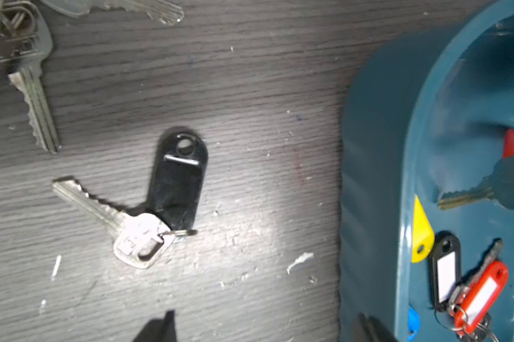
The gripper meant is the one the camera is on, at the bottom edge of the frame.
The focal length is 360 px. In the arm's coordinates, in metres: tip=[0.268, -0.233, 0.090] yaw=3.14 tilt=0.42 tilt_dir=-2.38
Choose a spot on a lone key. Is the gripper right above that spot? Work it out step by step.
Lone key: pixel (134, 236)
Where the gripper would land: (204, 224)
Error right in the image ≈ -0.031 m
Error up in the image ≈ -0.001 m
Image right, in the arm's axes = (cos(yaw), sin(yaw)) = (cos(3.14), sin(3.14)) = (-1.000, 0.002)
Image up, in the arm's axes = (-sin(yaw), cos(yaw)) = (-0.002, -1.000)
Move = error right * image right + error up * image up = -0.031 * (-1.000, 0.002) + (-0.001) * (-0.002, -1.000) = (0.031, 0.001) m
New position = tip + move = (0.268, -0.233) + (0.031, 0.001) = (0.299, -0.232) m
Distance to move = sqrt(0.031^2 + 0.001^2) = 0.031 m
Lined up (within 0.02 m)? 0.031 >= 0.02, so no
